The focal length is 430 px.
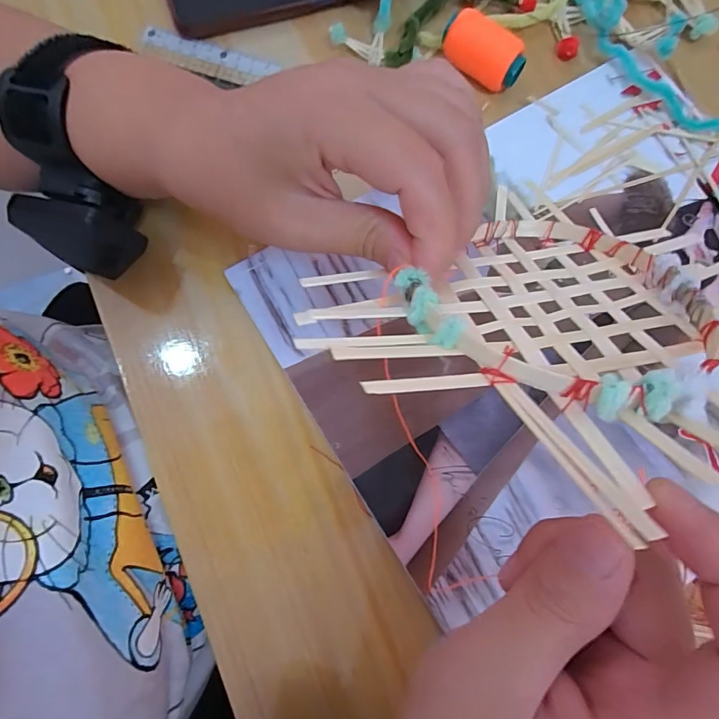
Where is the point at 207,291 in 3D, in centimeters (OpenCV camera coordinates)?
(-9.0, -4.0, 26.3)

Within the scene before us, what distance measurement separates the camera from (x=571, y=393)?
12.1 centimetres

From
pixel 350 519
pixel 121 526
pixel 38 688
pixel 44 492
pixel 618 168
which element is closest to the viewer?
pixel 38 688

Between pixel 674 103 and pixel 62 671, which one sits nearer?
pixel 62 671

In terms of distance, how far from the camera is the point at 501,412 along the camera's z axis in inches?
9.80

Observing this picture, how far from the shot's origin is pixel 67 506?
189 millimetres

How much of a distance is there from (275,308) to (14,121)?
0.463 feet

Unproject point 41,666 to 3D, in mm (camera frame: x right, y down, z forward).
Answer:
(-114, 110, 157)

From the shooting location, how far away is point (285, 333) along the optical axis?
0.253 metres

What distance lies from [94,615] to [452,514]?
0.171 meters

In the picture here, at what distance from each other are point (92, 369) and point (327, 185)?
0.202 meters

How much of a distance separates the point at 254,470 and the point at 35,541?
99 mm

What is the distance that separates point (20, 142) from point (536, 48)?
0.319 meters

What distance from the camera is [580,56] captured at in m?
0.305

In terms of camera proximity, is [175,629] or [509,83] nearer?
[175,629]

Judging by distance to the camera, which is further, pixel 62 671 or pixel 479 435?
pixel 479 435

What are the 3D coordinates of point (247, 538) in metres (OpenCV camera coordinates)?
(-0.061, 0.098, 0.238)

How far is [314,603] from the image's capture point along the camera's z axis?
0.231 m

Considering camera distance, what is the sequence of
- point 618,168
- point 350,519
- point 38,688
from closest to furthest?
point 38,688
point 350,519
point 618,168

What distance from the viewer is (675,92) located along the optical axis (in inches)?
11.47

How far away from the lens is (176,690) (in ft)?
0.682

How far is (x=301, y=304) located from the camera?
0.843ft

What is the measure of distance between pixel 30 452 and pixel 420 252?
183mm
